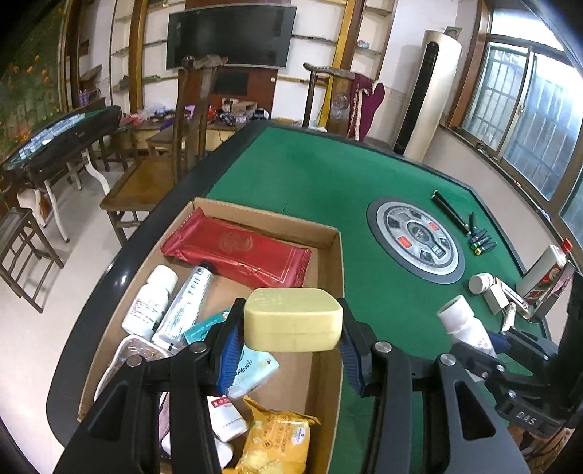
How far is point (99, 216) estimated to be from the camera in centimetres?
124.6

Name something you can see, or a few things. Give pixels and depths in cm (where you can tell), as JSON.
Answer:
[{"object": "green table", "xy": [310, 182], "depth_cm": 43.4}, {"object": "red pouch", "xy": [237, 252], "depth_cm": 24.4}, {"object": "white liquor bottle", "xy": [543, 270]}, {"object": "cardboard box", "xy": [333, 255], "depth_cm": 27.6}, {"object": "tube", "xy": [186, 306], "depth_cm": 19.6}, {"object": "yellow soap case", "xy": [293, 319], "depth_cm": 9.4}]

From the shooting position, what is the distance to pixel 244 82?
5.799ft

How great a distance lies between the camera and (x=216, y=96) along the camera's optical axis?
1868 millimetres

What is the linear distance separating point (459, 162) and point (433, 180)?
1339 millimetres

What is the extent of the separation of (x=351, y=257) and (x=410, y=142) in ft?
6.305

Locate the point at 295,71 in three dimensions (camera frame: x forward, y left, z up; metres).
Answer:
(1.692, -0.046, 1.683)

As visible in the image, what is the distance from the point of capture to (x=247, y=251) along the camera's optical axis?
247 millimetres

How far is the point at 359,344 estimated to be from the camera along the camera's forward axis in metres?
0.080

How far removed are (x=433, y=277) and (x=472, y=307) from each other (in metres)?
0.098

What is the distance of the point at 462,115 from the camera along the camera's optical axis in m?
1.367

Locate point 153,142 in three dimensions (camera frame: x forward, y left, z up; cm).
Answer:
(117.9, 92.4, 69.1)

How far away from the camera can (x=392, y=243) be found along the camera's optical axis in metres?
0.345

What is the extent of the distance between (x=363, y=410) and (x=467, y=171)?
6.323 feet

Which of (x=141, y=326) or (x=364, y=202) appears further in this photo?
(x=364, y=202)

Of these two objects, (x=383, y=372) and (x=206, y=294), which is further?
(x=206, y=294)

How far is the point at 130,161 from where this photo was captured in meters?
1.779
